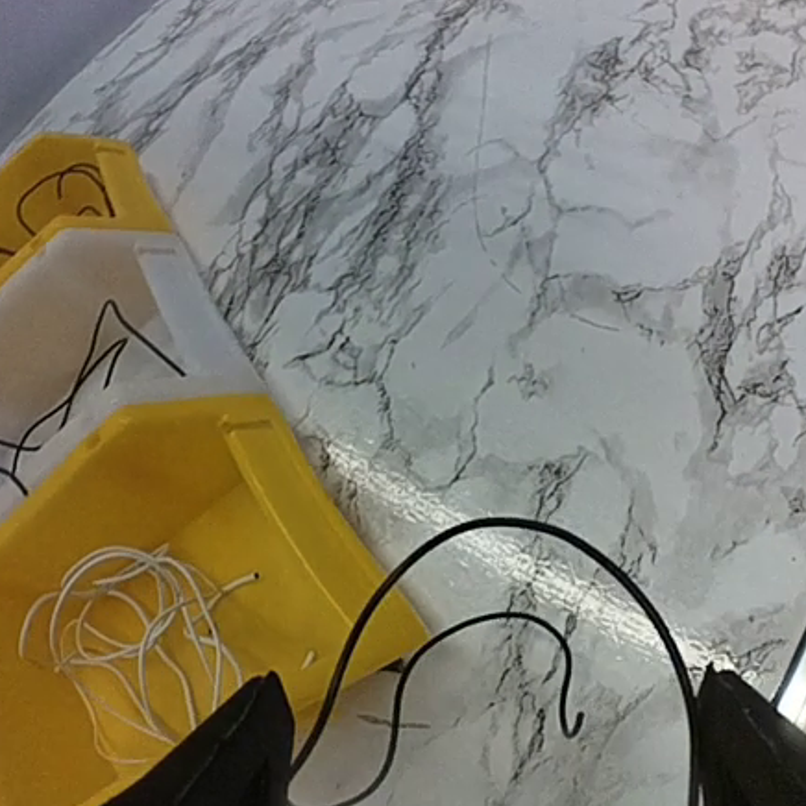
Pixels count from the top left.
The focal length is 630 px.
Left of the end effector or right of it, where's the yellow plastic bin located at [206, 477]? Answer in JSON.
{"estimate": "left"}
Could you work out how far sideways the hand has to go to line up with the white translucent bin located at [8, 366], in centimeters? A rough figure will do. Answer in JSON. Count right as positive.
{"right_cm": -25}
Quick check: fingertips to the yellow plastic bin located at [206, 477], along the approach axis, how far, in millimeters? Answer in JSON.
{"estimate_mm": 139}
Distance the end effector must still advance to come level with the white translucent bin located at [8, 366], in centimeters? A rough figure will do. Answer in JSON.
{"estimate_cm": 18}
